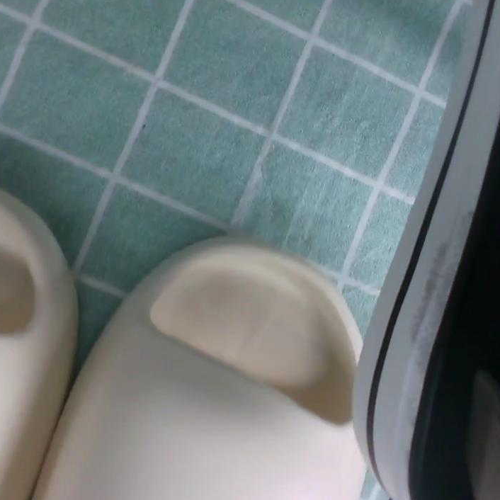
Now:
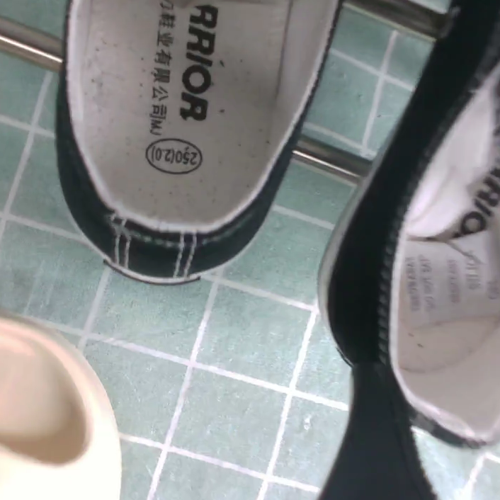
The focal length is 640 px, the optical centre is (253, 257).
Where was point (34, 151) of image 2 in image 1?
[308, 65]
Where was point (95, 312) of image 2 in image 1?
[353, 255]
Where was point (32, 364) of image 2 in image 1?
[297, 306]
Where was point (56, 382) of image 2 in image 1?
[319, 329]
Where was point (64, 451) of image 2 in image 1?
[332, 403]
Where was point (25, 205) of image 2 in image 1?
[292, 125]
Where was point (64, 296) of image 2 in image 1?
[322, 232]
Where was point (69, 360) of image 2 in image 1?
[341, 305]
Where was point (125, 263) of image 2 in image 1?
moved
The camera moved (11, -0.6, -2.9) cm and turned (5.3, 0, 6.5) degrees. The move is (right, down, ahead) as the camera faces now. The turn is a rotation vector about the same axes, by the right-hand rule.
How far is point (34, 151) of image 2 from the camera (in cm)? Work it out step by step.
Same point in image 1: (308, 65)
Lens distortion: small
Without the rotation = (308, 65) rotated by (-5.3, 0, -6.5) degrees = (288, 123)
Parallax in x = 288 - 34 = 254 px
Pixels from centre = 288 - 253 = 35 px
Depth = (focal length * move right - pixels from centre * move ahead) / parallax = (640 * 11 - 35 * (-2.9)) / 254 = (7040 - (-101.5)) / 254 = 7141.5 / 254 = 28.1 cm
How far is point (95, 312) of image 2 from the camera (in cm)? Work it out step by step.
Same point in image 1: (353, 255)
Lens distortion: small
Without the rotation = (353, 255) rotated by (-5.3, 0, -6.5) degrees = (356, 303)
Parallax in x = 356 - 95 = 261 px
Pixels from centre = 356 - 253 = 103 px
Depth = (focal length * move right - pixels from centre * move ahead) / parallax = (640 * 11 - 103 * (-2.9)) / 261 = (7040 - (-298.7)) / 261 = 7338.7 / 261 = 28.1 cm
